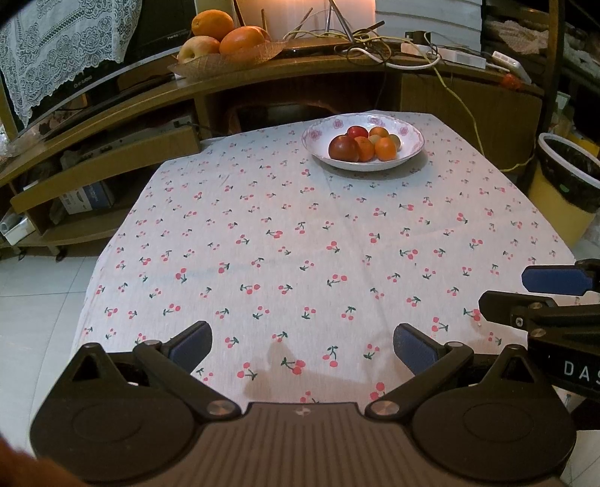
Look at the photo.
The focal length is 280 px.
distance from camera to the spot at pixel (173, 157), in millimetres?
Roughly 473 mm
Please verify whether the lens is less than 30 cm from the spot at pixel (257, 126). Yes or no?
No
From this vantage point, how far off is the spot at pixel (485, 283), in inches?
Roughly 8.7 in
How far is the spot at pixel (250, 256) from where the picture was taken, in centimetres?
Roughly 27.9 cm
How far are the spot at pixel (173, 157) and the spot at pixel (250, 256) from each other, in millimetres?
Roughly 338 mm
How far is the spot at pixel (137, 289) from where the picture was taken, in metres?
Roughly 0.259 m
